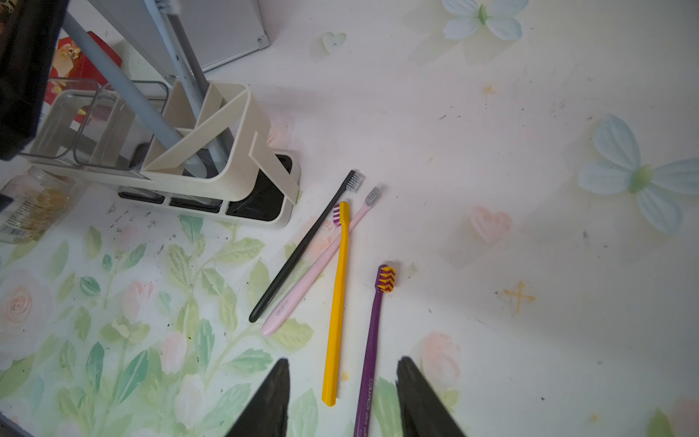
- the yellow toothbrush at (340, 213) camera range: 10 in
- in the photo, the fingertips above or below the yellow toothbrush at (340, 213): below
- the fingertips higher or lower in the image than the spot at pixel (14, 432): higher
